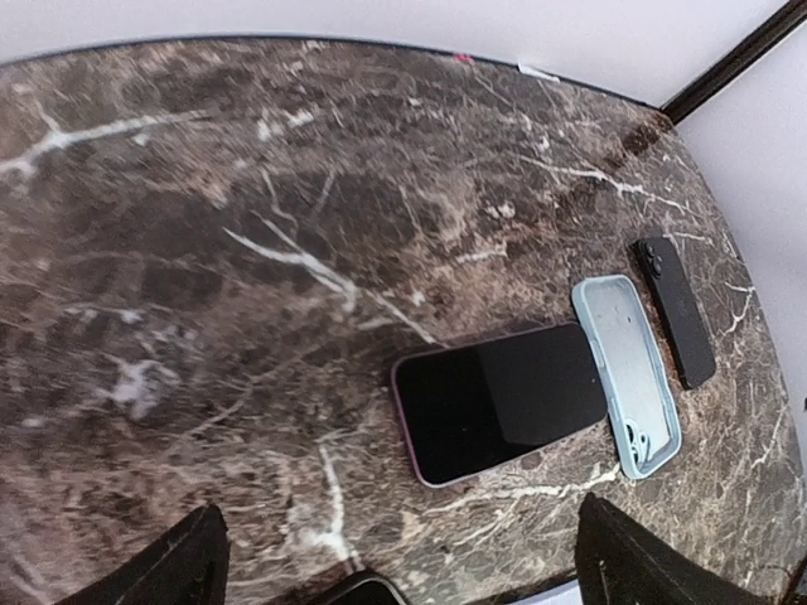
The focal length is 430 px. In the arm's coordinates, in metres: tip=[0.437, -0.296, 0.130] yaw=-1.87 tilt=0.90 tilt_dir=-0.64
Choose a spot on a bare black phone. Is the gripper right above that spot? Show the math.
Bare black phone: at (366, 586)
Going straight down, the gripper lands at: (313, 507)
Offset right in the picture ≈ 0.023 m
Offset up in the picture ≈ -0.039 m
Picture right, in the arm's axes = (cos(yaw), sin(yaw)) = (cos(-1.87), sin(-1.87)) = (-0.295, -0.956)
Picture up, in the arm's axes = (-sin(yaw), cos(yaw)) = (0.956, -0.295)
Move = offset right * picture right + offset up * picture up = 0.023 * (-0.295, -0.956) + (-0.039) * (0.956, -0.295) = (-0.044, -0.010) m
Target = tip + move = (0.437, -0.296) + (-0.044, -0.010) = (0.393, -0.306) m
Length of the move = sqrt((-0.044)^2 + (-0.010)^2) = 0.045 m
Lined up (within 0.02 m)? 0.045 >= 0.02, so no
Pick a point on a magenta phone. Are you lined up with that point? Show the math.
Magenta phone: at (481, 403)
Going straight down, the gripper lands at: (313, 507)
Offset right in the picture ≈ 0.089 m
Offset up in the picture ≈ 0.055 m
Picture right, in the arm's axes = (cos(yaw), sin(yaw)) = (cos(-1.87), sin(-1.87)) = (-0.295, -0.956)
Picture up, in the arm's axes = (-sin(yaw), cos(yaw)) = (0.956, -0.295)
Move = offset right * picture right + offset up * picture up = 0.089 * (-0.295, -0.956) + 0.055 * (0.956, -0.295) = (0.026, -0.101) m
Target = tip + move = (0.437, -0.296) + (0.026, -0.101) = (0.463, -0.397) m
Length of the move = sqrt(0.026^2 + (-0.101)^2) = 0.104 m
Lined up (within 0.02 m)? 0.104 >= 0.02, so no
